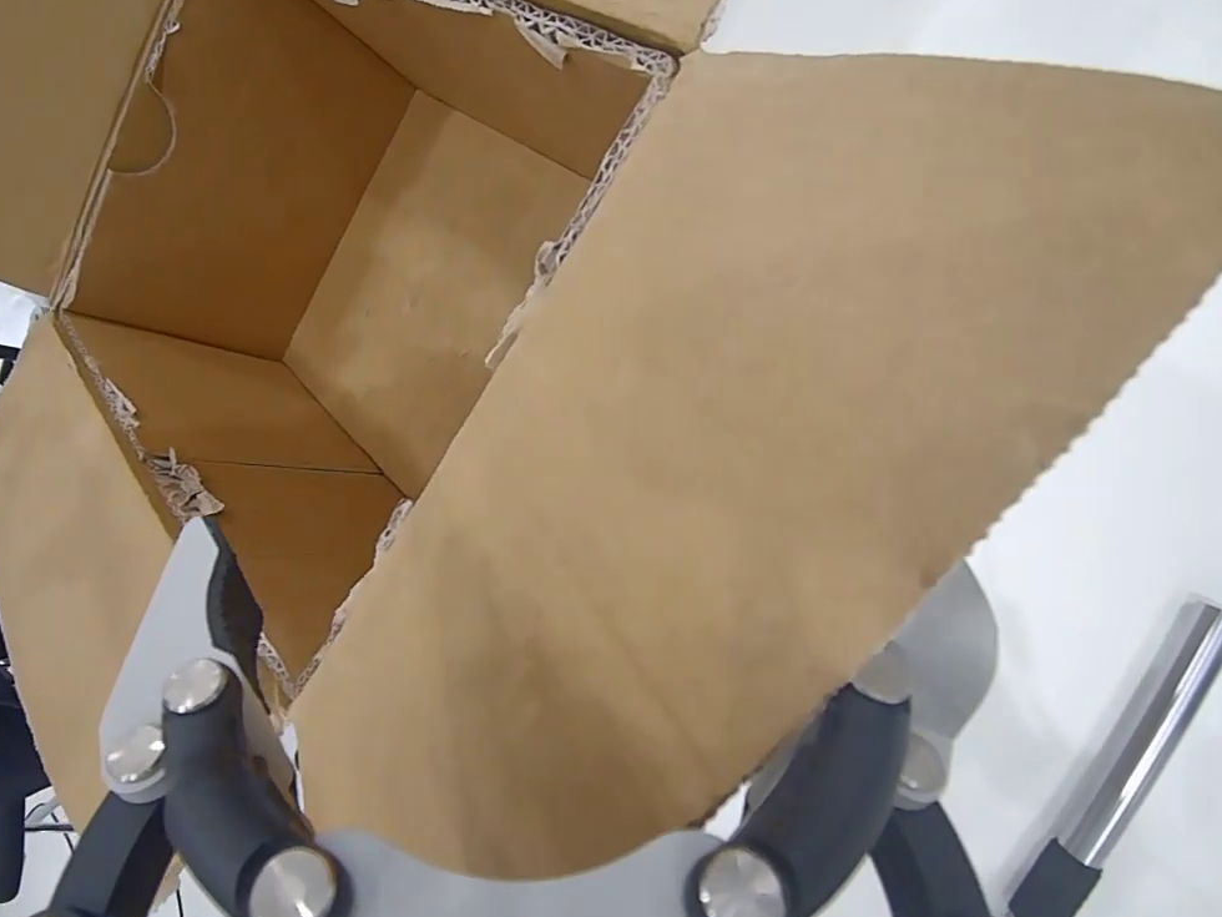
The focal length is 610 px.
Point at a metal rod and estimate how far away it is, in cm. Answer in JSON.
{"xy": [1203, 636], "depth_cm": 19.3}
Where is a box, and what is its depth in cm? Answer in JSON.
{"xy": [283, 139], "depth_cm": 39.8}
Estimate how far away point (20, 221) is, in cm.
32.8
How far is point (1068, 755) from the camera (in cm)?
21.3
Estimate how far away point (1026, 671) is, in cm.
22.3
